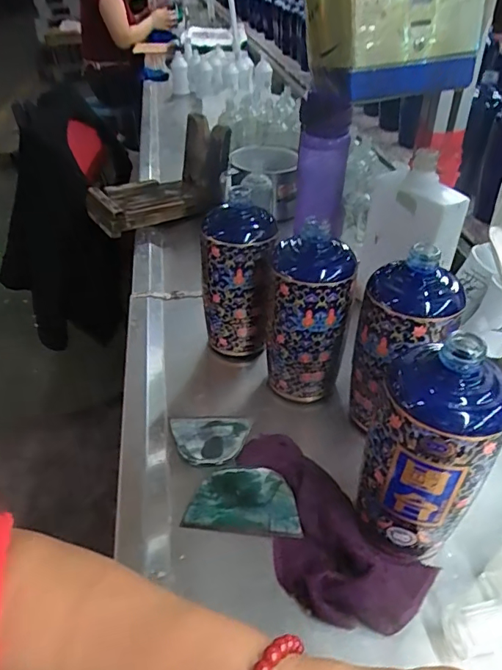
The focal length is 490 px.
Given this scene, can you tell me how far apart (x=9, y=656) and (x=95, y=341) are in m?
1.259

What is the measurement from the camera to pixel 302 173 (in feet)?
2.536

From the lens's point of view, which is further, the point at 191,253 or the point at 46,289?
the point at 46,289

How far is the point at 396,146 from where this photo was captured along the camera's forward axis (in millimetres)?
1153

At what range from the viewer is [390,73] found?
486 mm

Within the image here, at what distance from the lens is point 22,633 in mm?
267

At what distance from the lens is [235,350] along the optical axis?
0.566 meters

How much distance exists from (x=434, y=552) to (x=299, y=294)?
0.237 meters

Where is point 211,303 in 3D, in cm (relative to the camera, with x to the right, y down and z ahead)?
(-4.3, -3.4, 53.3)

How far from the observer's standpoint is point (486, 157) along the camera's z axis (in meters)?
0.591

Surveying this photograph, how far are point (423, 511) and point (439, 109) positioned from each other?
1.440ft

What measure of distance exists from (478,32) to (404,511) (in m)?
0.460

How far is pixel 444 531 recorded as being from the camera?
0.355 metres

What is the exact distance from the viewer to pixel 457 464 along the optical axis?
0.302 m

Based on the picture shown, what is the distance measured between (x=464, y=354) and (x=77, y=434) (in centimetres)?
112.0

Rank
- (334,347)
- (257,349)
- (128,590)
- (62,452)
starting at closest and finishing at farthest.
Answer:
(128,590), (334,347), (257,349), (62,452)

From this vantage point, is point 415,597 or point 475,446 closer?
point 475,446

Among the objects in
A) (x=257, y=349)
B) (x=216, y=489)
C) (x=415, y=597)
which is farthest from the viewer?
(x=257, y=349)

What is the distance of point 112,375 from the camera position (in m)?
1.578

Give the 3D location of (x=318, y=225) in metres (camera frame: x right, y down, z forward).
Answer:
(0.060, -0.098, 0.433)

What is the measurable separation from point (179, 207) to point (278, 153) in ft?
0.772

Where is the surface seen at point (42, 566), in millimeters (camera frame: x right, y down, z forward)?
(-123, 137, 288)

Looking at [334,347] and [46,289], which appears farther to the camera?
[46,289]
